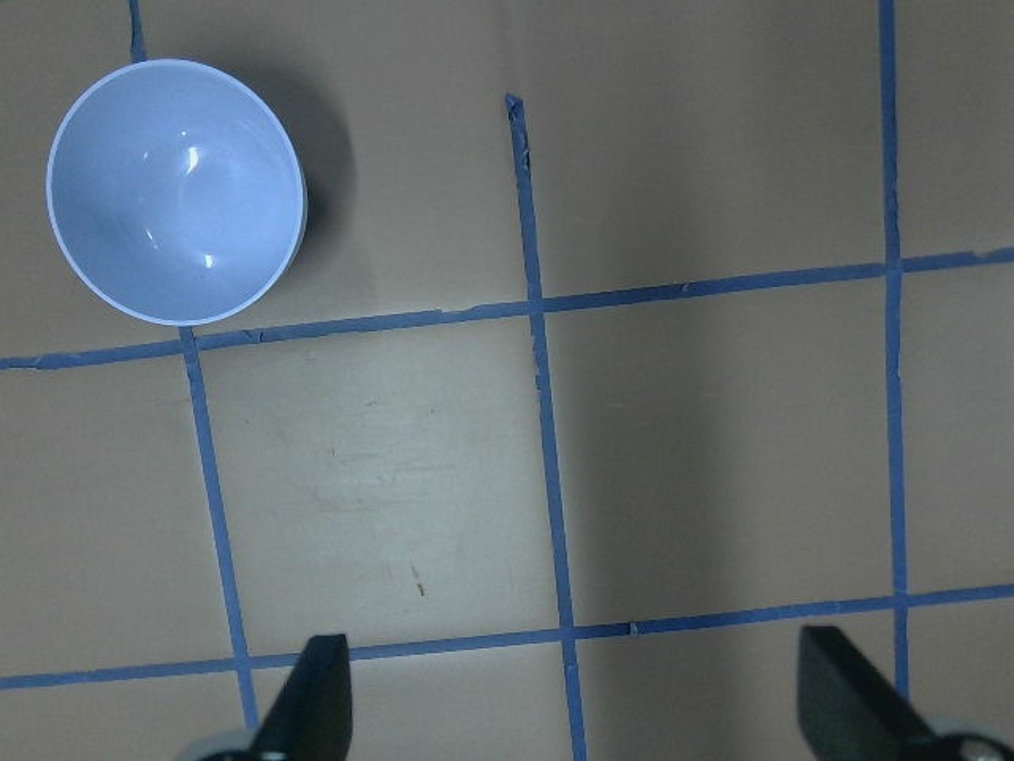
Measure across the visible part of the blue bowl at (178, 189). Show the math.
Real size ~ 14.8 cm
Opposite edges: (85, 281), (263, 103)
Apparent size = sqrt((263 - 85)**2 + (281 - 103)**2) = 252 px
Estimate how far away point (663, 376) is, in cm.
50.5
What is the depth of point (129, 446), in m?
0.52
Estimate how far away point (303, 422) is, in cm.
51.3
